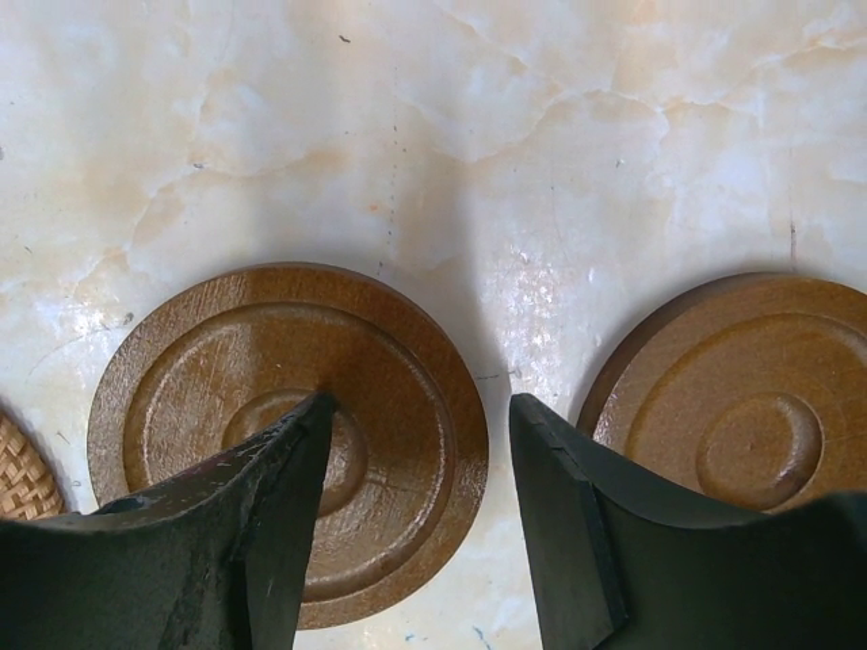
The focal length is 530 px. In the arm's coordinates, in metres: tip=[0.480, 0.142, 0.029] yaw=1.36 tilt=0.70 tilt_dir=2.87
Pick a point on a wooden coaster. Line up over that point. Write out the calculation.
Wooden coaster: at (254, 339)
Where the gripper would land: (420, 401)
Error right in the image ≈ -0.045 m
Error up in the image ≈ 0.017 m
Image right, in the arm's axes = (cos(yaw), sin(yaw)) = (cos(1.36), sin(1.36)) = (0.209, 0.978)
Image up, in the arm's axes = (-sin(yaw), cos(yaw)) = (-0.978, 0.209)
Move = error right × image right + error up × image up = -0.045 × (0.209, 0.978) + 0.017 × (-0.978, 0.209) = (-0.026, -0.040) m
Target = tip + move = (0.480, 0.142) + (-0.026, -0.040) = (0.454, 0.102) m
Distance to move = √((-0.026)² + (-0.040)²) = 0.048 m
Lined up to begin with (within 0.02 m)? 0.048 ≥ 0.02, so no
